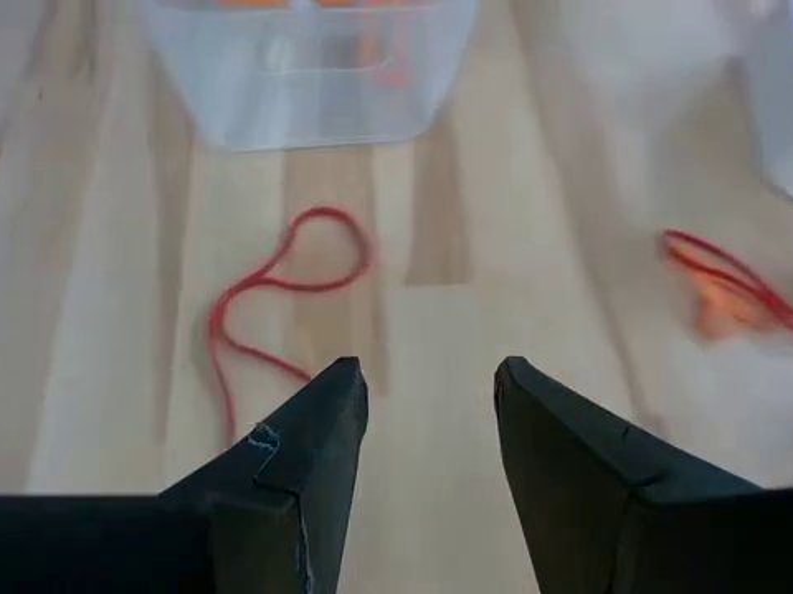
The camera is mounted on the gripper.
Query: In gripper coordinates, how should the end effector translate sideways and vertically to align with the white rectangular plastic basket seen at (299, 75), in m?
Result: 0.048 left, 0.062 up
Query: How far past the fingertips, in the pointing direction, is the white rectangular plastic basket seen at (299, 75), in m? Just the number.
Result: 0.151
